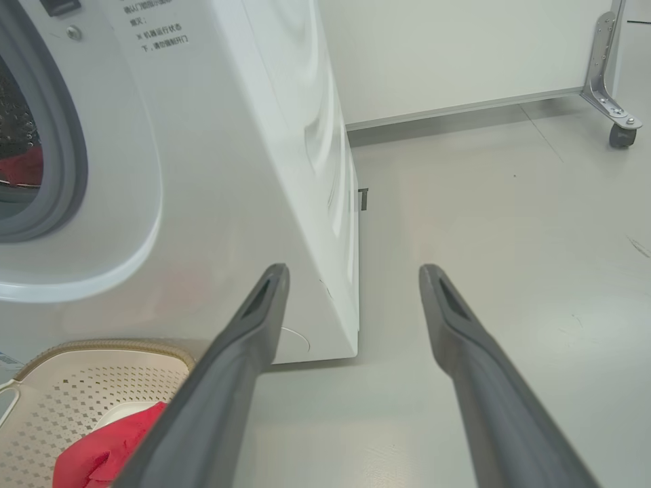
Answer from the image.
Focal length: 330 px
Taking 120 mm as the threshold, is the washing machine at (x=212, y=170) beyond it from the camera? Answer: yes
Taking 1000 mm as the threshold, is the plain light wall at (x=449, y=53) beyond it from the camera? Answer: no
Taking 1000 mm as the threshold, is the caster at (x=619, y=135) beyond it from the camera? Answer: no
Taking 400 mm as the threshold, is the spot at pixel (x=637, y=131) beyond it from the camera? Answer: yes
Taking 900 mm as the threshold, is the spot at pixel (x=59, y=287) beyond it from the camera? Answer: no
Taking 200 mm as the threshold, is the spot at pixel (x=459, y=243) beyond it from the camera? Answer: yes
